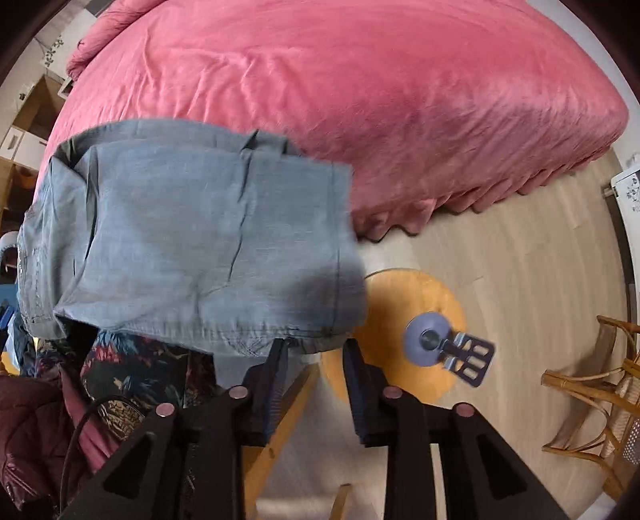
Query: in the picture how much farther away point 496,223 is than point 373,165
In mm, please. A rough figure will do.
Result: 260
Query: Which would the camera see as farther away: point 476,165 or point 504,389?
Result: point 504,389
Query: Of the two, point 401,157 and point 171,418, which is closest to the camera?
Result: point 171,418
